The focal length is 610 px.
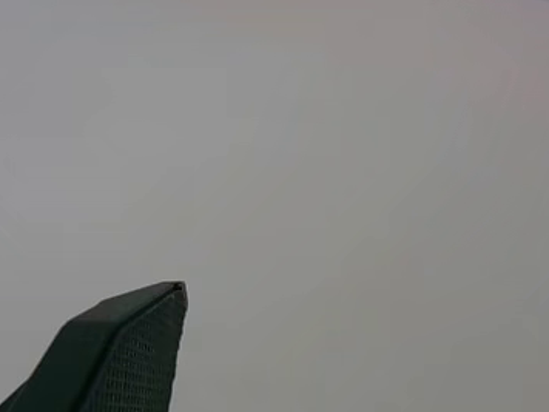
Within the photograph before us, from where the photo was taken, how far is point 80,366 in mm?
68

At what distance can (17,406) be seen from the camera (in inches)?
2.51

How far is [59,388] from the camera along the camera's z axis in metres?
0.065

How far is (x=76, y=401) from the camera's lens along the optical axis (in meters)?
0.063

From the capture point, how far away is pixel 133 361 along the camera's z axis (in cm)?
7.8

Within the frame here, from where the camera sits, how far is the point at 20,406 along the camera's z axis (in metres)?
0.064
